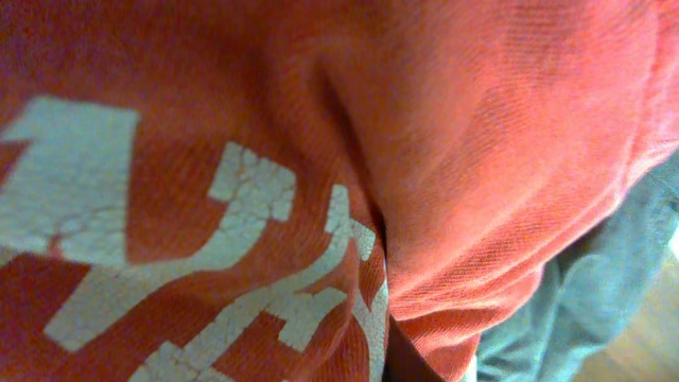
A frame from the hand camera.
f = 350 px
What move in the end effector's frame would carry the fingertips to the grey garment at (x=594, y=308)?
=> right by 0.138 m, down by 0.065 m, forward by 0.067 m
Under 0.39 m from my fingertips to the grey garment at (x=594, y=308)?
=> yep
